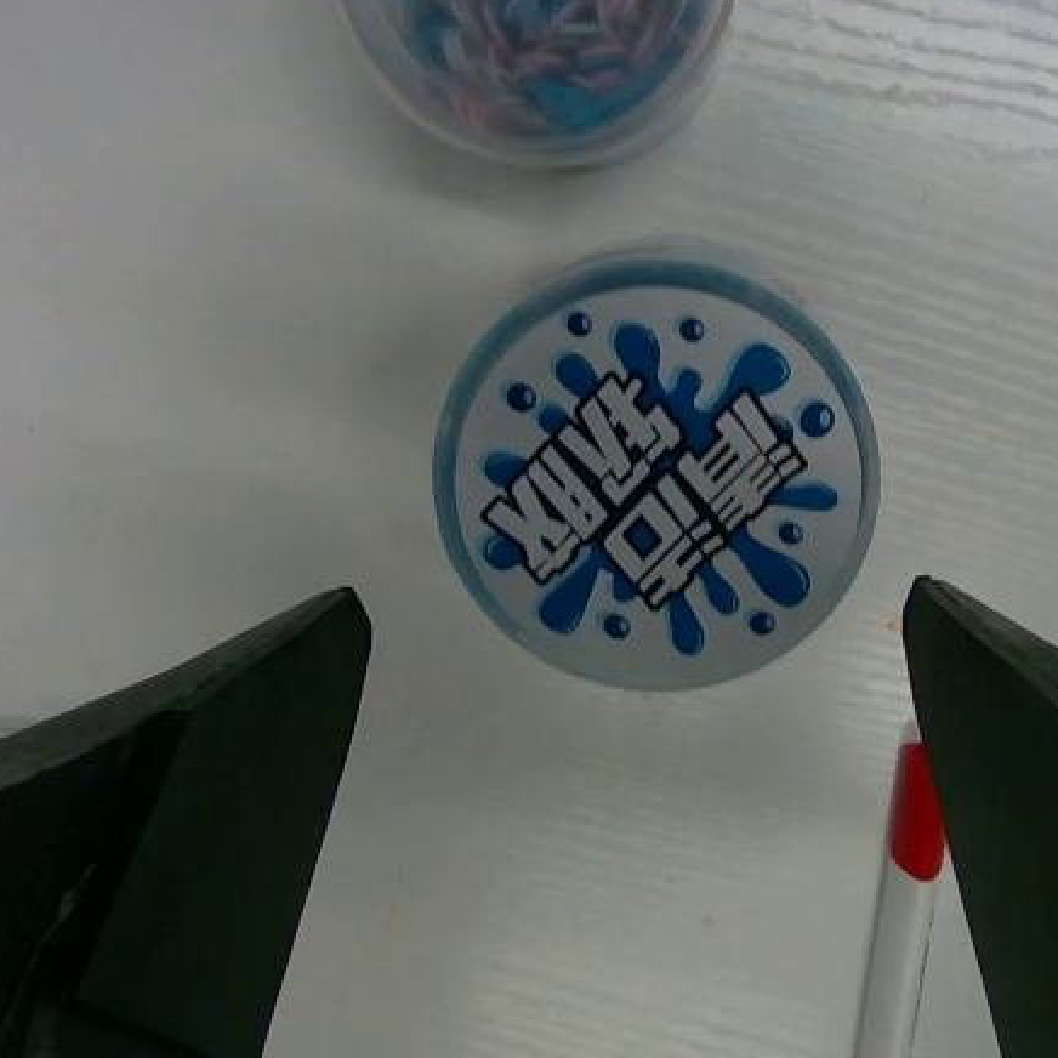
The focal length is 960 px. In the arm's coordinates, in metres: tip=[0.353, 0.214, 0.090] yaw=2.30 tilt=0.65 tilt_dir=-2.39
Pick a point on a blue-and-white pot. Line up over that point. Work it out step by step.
Blue-and-white pot: pixel (653, 467)
Spot straight below the gripper: (633, 606)
Error right in the picture ≈ 0.004 m
Error up in the picture ≈ 0.024 m
Picture right, in the arm's axes = (cos(yaw), sin(yaw)) = (cos(2.30), sin(2.30)) = (-0.666, 0.746)
Picture up, in the arm's axes = (-sin(yaw), cos(yaw)) = (-0.746, -0.666)
Move = error right × picture right + error up × picture up = 0.004 × (-0.666, 0.746) + 0.024 × (-0.746, -0.666) = (-0.021, -0.013) m
Goal = tip + move = (0.353, 0.214) + (-0.021, -0.013) = (0.332, 0.201) m
Distance to move = √((-0.021)² + (-0.013)²) = 0.025 m
Lined up before moving (within 0.02 m)? 0.025 ≥ 0.02, so no
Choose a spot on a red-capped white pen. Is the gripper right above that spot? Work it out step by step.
Red-capped white pen: pixel (903, 916)
Spot straight below the gripper: (633, 606)
Error right in the picture ≈ 0.060 m
Error up in the picture ≈ -0.104 m
Picture right, in the arm's axes = (cos(yaw), sin(yaw)) = (cos(2.30), sin(2.30)) = (-0.666, 0.746)
Picture up, in the arm's axes = (-sin(yaw), cos(yaw)) = (-0.746, -0.666)
Move = error right × picture right + error up × picture up = 0.060 × (-0.666, 0.746) + (-0.104) × (-0.746, -0.666) = (0.038, 0.114) m
Goal = tip + move = (0.353, 0.214) + (0.038, 0.114) = (0.391, 0.328) m
Distance to move = √(0.038² + 0.114²) = 0.120 m
Lined up (within 0.02 m)? 0.120 ≥ 0.02, so no
